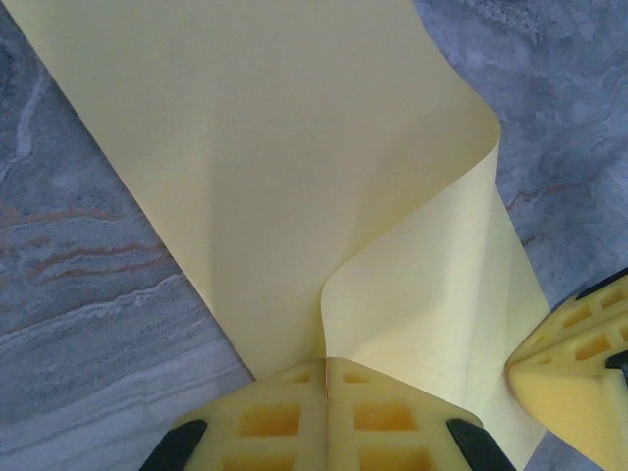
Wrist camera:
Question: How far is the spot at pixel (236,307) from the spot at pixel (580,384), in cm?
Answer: approx 9.1 centimetres

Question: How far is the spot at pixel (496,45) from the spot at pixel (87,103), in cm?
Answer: approx 12.9 centimetres

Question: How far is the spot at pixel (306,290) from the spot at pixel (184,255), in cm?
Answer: approx 3.0 centimetres

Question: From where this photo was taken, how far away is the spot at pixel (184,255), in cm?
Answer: Roughly 8.3 centimetres from the viewpoint.

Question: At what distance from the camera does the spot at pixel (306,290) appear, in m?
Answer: Estimated at 0.094 metres.

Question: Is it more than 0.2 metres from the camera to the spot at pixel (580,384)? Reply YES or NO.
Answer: NO

